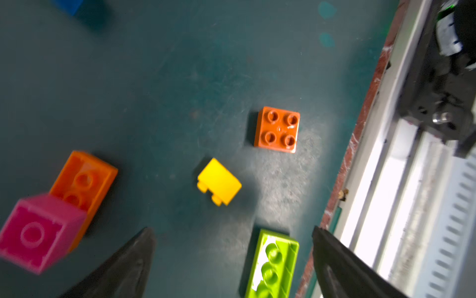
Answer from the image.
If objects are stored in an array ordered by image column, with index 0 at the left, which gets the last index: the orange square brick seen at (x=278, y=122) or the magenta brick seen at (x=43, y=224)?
the orange square brick
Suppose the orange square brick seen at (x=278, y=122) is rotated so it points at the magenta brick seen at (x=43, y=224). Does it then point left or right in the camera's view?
left
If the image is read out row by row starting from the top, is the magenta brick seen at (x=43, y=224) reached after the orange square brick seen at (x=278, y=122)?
yes
